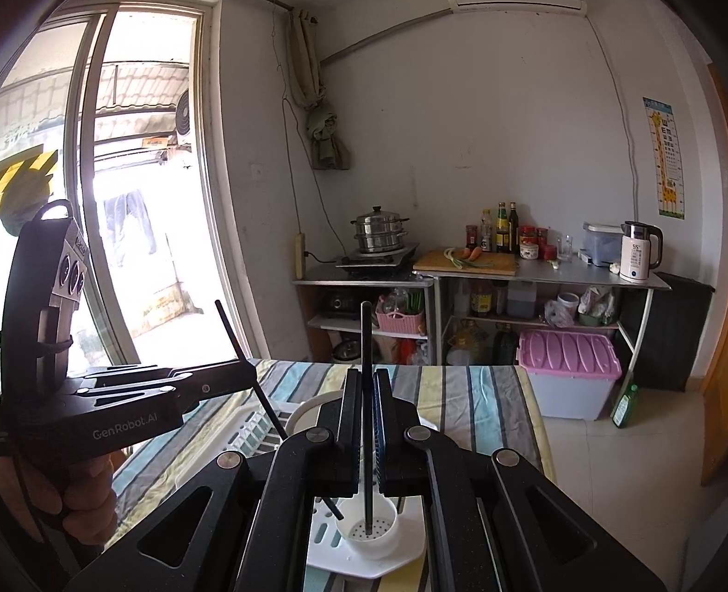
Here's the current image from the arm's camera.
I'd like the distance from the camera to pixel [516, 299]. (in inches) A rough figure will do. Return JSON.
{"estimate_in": 52}

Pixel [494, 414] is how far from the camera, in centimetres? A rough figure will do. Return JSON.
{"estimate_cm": 42}

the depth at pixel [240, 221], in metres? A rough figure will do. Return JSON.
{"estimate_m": 1.16}

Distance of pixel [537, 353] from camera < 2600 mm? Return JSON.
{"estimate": true}

